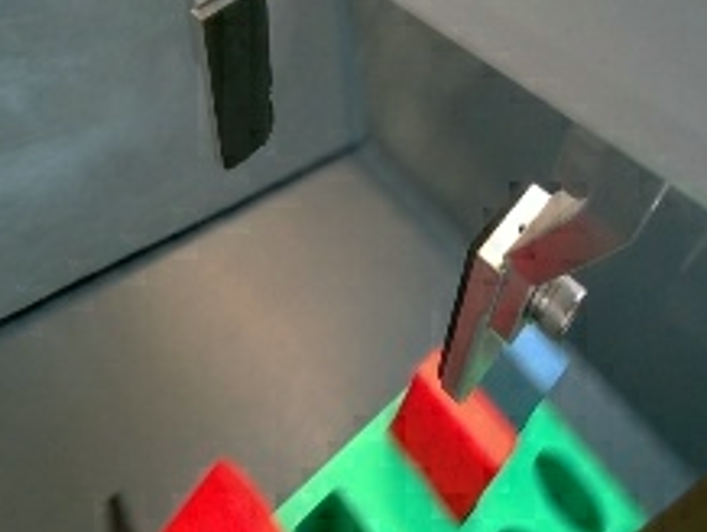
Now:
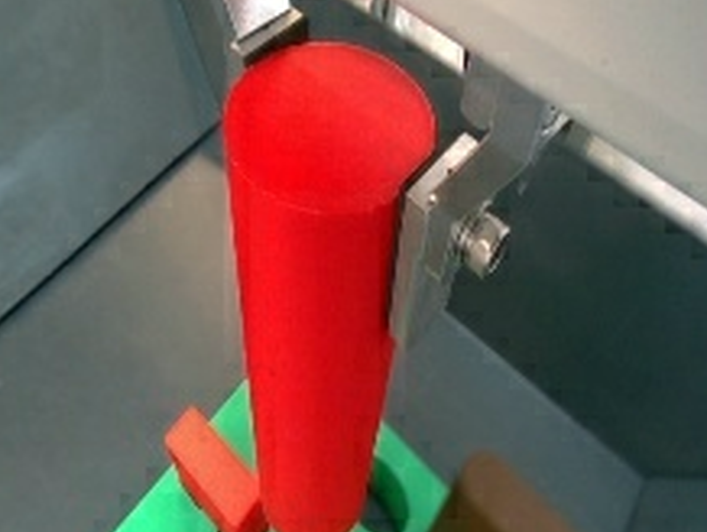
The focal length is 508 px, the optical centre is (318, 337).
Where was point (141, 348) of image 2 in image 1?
[301, 313]
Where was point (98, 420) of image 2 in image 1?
[263, 367]
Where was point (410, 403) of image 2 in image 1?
hidden
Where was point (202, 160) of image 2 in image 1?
[347, 169]
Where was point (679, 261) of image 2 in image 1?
out of view
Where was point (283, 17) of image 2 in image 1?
moved
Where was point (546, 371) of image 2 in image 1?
[682, 434]
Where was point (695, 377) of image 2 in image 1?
out of view
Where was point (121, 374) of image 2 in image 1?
[283, 331]
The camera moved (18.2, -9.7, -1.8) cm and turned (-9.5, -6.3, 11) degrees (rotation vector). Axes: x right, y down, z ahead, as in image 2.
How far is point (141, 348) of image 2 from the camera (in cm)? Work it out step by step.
Same point in image 1: (301, 313)
Lens distortion: small
With the camera's turn undone = (301, 313) rotated by (9.5, 6.3, -11) degrees = (344, 226)
Shift in x = 344 - 141 = 203 px
Pixels from centre = 344 - 318 = 26 px
Depth = (focal length * move right - pixels from centre * move ahead) / shift = (508 * 18.2 - 26 * (-1.8)) / 203 = (9245.6 - (-46.8)) / 203 = 9292.4 / 203 = 45.8 cm
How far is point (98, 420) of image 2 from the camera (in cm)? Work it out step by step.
Same point in image 1: (263, 367)
Lens distortion: small, but non-square pixels can throw off triangulation
Depth by eye: about 42.1 cm
